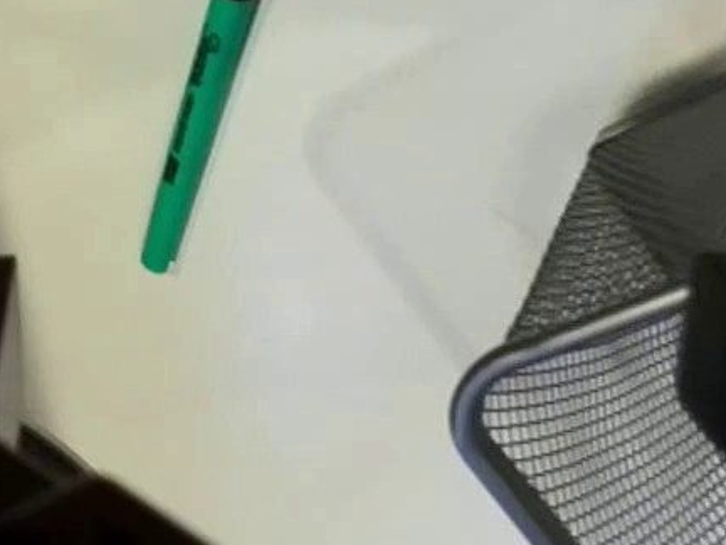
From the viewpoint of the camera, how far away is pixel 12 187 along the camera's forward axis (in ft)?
1.17

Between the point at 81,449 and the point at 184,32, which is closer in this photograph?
the point at 184,32

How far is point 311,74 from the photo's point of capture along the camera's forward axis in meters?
0.32

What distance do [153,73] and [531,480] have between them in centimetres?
15.2

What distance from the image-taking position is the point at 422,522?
394mm

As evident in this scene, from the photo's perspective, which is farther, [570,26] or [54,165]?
[54,165]

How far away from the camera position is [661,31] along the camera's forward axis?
0.957 ft

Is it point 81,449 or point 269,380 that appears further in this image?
point 81,449

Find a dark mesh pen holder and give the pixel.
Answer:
(599,461)

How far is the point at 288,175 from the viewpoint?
0.33 m

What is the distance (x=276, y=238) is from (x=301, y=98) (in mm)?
45

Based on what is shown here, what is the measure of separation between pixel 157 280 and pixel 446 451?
9.8 centimetres

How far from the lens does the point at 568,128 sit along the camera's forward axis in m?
0.31

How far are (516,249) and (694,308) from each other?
0.16 m

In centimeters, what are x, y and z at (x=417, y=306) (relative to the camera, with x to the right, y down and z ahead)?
(1.4, 0.9, 34.9)

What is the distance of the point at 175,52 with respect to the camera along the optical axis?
32.0 centimetres

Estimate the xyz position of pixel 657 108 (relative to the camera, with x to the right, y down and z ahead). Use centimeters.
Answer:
(6.7, -3.9, 30.2)

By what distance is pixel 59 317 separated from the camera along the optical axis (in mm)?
383
